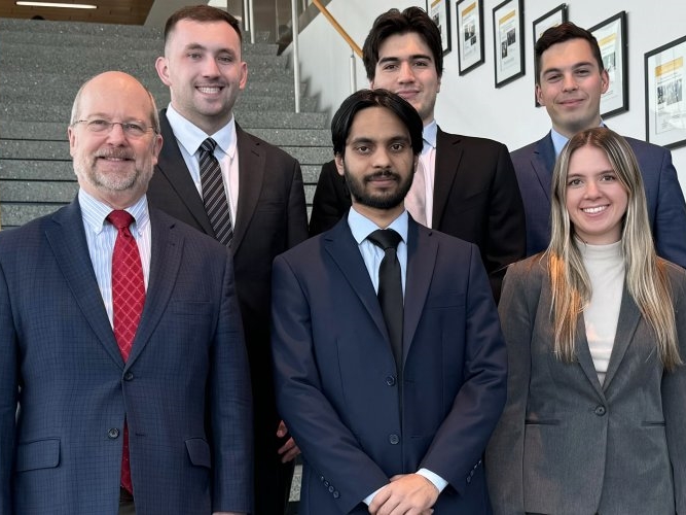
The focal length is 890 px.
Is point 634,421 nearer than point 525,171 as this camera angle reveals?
Yes

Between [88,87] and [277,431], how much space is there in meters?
0.96

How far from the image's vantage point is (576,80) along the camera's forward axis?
269 centimetres

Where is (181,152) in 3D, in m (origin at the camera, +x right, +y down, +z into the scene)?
(-0.41, -0.27, 2.27)

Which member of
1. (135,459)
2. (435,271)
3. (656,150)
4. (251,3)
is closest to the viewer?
(135,459)

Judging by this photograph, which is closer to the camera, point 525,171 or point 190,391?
point 190,391

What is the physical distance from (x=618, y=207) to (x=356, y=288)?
2.18 ft

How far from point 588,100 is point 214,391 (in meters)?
1.49

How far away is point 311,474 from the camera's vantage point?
6.40 feet

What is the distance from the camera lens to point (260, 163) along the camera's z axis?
2.32 meters

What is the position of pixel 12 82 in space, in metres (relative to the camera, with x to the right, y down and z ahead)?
(-2.37, -1.25, 6.33)

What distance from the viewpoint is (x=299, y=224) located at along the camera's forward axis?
2328 mm

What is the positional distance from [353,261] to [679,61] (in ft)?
7.08

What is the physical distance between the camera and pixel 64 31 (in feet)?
25.0

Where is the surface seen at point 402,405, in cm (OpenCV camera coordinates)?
(13, 32, 193)

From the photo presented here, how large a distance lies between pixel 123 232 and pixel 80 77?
511 centimetres

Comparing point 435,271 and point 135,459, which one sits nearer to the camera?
point 135,459

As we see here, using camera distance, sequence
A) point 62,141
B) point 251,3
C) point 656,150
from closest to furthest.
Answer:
point 656,150, point 62,141, point 251,3

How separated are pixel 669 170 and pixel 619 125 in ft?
5.09

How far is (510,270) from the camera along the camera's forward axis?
86.0 inches

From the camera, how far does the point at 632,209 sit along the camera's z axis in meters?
2.13

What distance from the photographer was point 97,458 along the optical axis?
1.69m

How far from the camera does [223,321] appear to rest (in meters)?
1.88
